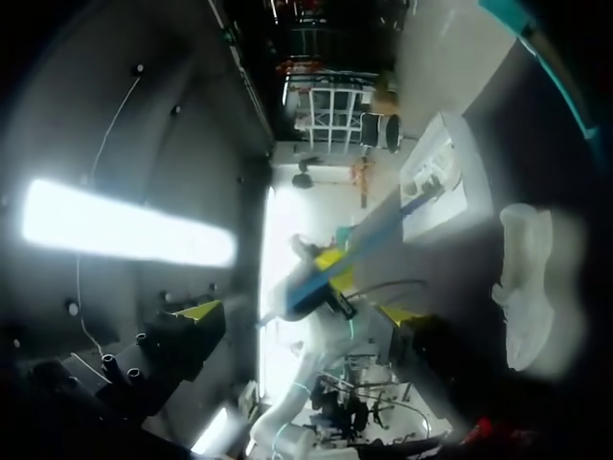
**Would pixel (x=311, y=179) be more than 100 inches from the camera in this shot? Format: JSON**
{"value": true}

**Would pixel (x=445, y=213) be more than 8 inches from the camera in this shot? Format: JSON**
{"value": true}

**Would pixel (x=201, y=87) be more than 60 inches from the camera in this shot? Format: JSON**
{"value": true}

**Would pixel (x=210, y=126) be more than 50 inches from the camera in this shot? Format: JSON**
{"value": true}

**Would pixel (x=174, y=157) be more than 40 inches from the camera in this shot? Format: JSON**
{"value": true}

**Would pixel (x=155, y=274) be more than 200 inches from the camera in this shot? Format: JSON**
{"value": false}

